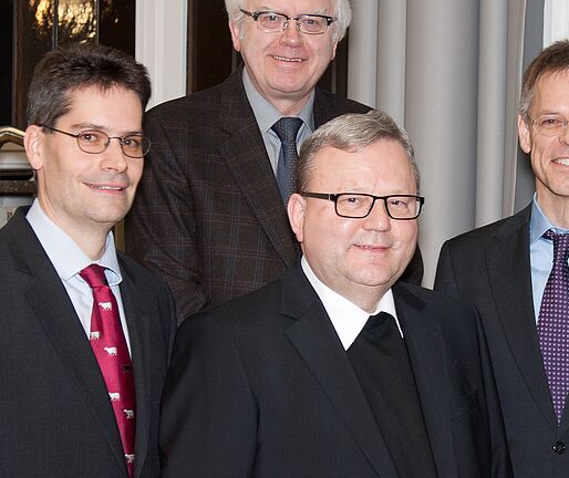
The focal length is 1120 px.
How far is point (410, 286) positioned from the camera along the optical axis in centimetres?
192

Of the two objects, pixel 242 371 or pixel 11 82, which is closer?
pixel 242 371

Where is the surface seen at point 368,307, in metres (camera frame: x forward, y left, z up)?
(1.76, -0.13, -0.11)

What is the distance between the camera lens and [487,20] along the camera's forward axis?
3285 millimetres

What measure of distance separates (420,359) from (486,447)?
0.60 ft

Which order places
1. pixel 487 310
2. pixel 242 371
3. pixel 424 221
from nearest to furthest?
pixel 242 371
pixel 487 310
pixel 424 221

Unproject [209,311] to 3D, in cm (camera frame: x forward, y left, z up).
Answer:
(173, 12, -11)

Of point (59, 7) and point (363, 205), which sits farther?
point (59, 7)

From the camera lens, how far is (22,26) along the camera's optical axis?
5041mm

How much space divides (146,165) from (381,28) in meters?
1.42

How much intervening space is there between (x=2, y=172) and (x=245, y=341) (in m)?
3.40

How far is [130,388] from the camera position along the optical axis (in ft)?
5.88

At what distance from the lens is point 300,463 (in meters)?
1.63

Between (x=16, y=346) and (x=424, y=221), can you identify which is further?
(x=424, y=221)

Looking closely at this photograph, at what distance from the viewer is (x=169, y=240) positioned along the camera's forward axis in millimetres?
2270

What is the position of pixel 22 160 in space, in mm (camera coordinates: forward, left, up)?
(4914, 1134, 337)

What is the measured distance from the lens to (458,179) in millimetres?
3345

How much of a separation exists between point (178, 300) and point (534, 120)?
765mm

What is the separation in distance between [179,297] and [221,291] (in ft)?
0.33

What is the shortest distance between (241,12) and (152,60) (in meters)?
2.22

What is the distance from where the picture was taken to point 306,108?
2433 millimetres

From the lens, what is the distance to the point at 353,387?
5.47 ft

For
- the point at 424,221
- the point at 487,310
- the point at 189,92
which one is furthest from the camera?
the point at 189,92
